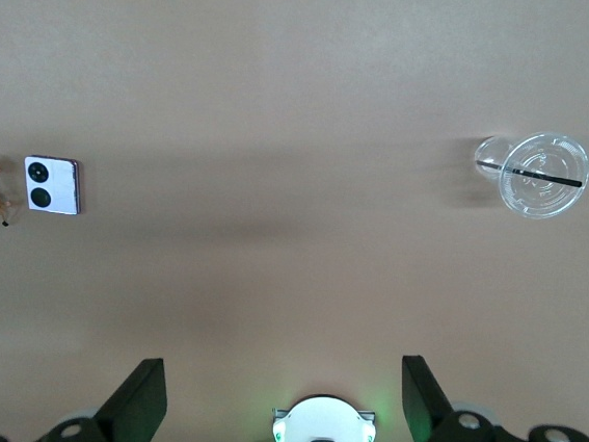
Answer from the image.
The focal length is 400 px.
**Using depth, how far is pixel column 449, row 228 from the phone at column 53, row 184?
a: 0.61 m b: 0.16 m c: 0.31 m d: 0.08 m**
a

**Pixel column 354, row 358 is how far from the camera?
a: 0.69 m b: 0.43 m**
a

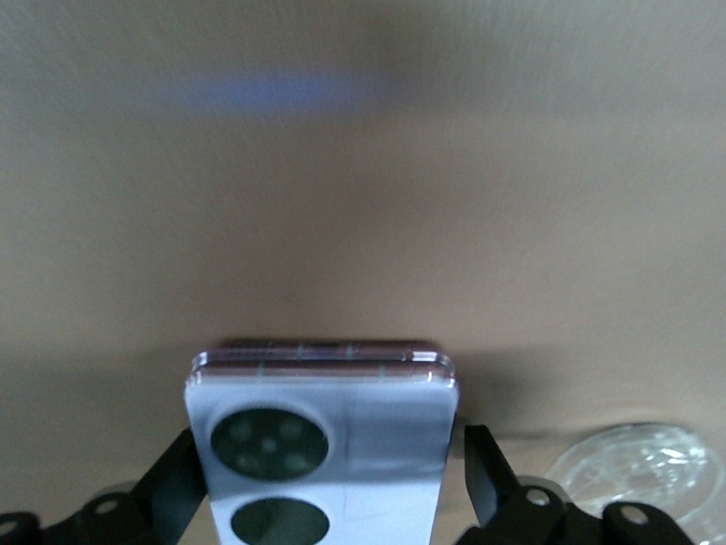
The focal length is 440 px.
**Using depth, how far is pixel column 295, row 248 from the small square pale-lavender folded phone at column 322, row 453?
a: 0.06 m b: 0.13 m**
a

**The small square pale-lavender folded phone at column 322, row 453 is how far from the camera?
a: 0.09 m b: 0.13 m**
b

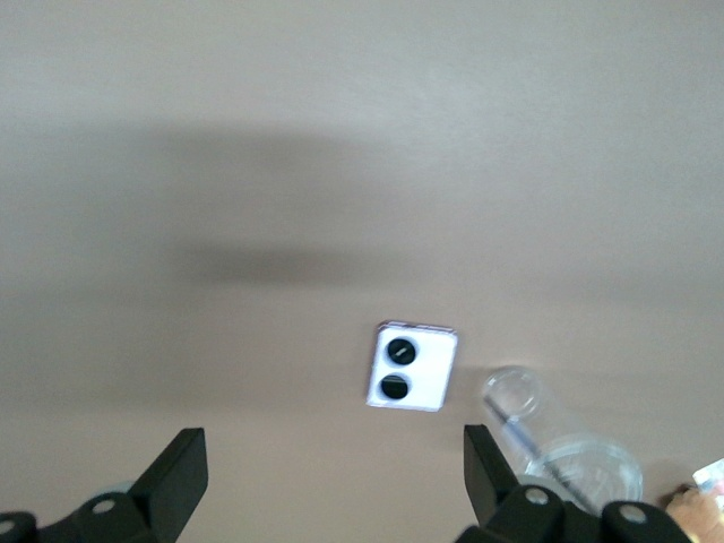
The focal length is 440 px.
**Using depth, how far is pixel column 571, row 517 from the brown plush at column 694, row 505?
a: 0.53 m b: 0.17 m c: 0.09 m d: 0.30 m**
a

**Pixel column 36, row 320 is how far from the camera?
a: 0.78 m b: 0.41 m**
b

